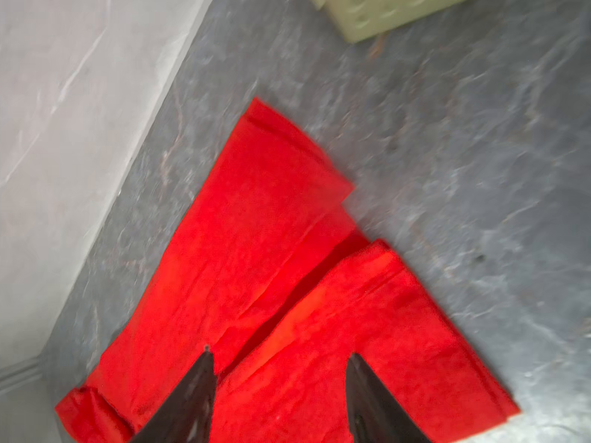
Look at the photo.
Taking the green basket at 364,19 as the reference, is the red cloth at 272,285 farther or closer from the camera's point of view?

farther

Is the red cloth at 272,285 positioned on the right or on the left of the green basket at 364,19, as seen in the image?

left

Starting from the red cloth at 272,285, which way in the image do you go to reach the green basket at 364,19: up or down?

up

